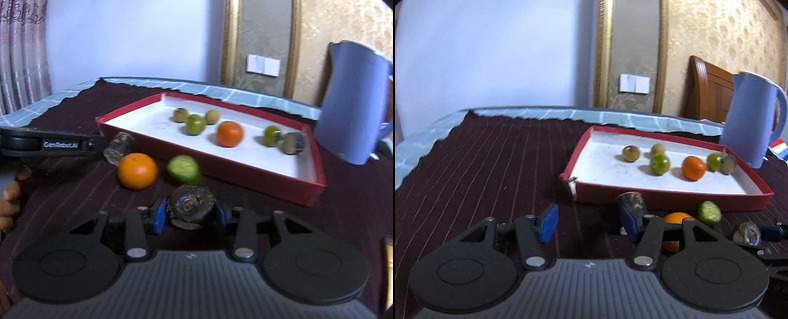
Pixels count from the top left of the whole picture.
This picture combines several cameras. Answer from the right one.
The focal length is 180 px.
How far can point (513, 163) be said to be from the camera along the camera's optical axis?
0.29 meters

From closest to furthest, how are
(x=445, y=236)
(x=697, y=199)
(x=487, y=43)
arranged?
(x=445, y=236) < (x=697, y=199) < (x=487, y=43)

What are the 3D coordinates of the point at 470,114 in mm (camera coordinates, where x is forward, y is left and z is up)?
(513, 405, 164)

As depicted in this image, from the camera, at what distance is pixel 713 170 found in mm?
291

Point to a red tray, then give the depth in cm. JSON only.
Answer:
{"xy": [670, 196], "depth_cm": 19.0}

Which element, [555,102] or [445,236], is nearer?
[445,236]

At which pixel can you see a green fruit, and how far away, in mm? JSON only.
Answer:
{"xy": [708, 212], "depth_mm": 168}

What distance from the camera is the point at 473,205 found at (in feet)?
0.63

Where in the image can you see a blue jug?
(751, 118)

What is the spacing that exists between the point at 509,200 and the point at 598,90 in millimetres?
762

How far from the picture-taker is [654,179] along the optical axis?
0.27 metres

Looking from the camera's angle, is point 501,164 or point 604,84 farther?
point 604,84

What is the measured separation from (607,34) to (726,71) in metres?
1.05

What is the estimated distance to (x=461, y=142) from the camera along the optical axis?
0.35 m

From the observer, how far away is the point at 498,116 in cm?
54.1

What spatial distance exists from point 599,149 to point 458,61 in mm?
949

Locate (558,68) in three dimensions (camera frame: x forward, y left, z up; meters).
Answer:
(0.844, 0.156, 0.482)

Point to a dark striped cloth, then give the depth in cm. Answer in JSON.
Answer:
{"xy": [480, 172], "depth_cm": 25.8}

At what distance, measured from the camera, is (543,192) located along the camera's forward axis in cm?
23.1

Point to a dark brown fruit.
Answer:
[632,198]

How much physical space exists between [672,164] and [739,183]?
0.15 metres

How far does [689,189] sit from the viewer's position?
24.5 centimetres
